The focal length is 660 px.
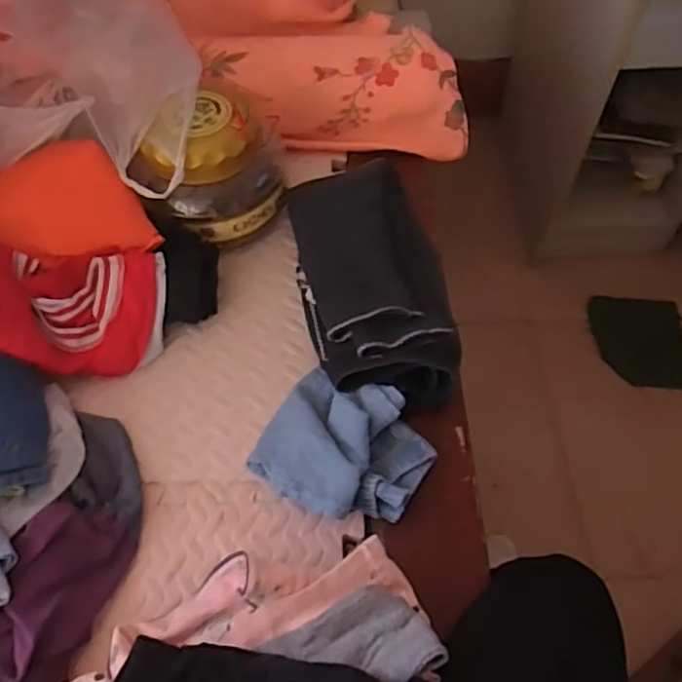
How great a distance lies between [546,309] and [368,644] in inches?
47.38

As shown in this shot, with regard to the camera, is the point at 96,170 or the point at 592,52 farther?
the point at 592,52

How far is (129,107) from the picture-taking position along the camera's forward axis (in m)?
0.738

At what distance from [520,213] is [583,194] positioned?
15.3cm

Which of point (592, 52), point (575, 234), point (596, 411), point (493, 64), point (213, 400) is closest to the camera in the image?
point (213, 400)

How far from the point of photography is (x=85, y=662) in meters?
0.570

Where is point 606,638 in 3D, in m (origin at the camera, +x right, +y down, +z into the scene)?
(0.219, 0.246, 0.542)

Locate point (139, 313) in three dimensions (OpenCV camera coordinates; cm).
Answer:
(-22.2, -3.1, 72.4)

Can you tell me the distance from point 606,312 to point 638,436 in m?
0.380

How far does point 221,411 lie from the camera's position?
2.346 feet

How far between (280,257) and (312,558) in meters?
0.382

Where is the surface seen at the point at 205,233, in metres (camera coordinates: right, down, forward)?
(-0.163, -0.129, 0.784)

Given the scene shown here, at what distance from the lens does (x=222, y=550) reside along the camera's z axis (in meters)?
0.630

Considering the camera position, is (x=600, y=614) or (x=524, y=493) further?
(x=524, y=493)

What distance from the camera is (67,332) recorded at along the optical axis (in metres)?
0.698

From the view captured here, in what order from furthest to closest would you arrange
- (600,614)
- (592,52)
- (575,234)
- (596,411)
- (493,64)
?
(493,64), (575,234), (596,411), (592,52), (600,614)

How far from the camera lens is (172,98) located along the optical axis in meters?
0.742

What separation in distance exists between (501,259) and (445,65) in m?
0.804

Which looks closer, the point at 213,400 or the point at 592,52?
the point at 213,400

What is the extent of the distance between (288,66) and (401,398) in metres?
0.494

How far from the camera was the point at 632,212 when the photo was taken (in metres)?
1.582

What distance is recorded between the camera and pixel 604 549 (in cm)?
138.7

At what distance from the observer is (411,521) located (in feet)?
2.109
